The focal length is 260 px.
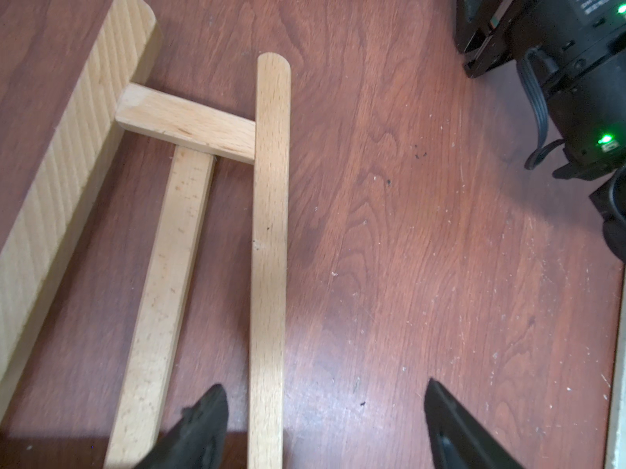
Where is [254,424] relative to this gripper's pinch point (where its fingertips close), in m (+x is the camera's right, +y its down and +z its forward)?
(-0.036, 0.041, 0.045)

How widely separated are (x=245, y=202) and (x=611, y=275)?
378mm

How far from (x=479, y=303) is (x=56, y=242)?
27.6 centimetres

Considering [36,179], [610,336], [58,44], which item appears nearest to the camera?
[36,179]

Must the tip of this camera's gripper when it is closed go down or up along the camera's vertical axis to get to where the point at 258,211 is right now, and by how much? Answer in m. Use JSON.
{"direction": "up", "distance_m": 0.064}

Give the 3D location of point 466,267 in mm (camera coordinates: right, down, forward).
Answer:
(129, 26, 213)

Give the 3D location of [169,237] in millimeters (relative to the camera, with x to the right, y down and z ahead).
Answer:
(-76, 2, 145)

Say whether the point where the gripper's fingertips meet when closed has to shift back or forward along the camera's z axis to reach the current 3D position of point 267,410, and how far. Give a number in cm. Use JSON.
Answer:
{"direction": "forward", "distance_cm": 4.7}

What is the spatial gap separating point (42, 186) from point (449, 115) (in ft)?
0.87

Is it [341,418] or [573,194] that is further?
[573,194]

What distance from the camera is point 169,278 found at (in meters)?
0.14

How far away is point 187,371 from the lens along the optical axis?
6.11 inches

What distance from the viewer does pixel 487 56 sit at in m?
0.21

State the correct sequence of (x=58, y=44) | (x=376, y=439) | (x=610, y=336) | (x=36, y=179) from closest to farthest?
(x=36, y=179) → (x=58, y=44) → (x=376, y=439) → (x=610, y=336)

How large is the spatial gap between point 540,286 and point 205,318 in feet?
0.94

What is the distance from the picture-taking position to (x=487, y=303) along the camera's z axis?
0.22 metres

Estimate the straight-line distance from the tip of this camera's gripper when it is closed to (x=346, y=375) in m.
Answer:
0.10

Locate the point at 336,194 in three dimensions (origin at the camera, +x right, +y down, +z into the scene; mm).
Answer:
(17, -26, 189)

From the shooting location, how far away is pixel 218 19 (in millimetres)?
177

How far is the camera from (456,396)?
0.20 m

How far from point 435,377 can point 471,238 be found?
4.35 inches

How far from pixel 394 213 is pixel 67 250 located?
0.634 feet

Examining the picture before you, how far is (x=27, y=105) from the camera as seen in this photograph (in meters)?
0.15

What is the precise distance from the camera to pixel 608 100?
162 mm

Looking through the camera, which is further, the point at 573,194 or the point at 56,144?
the point at 573,194

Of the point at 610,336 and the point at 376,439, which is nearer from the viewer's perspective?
the point at 376,439

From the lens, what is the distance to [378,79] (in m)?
0.20
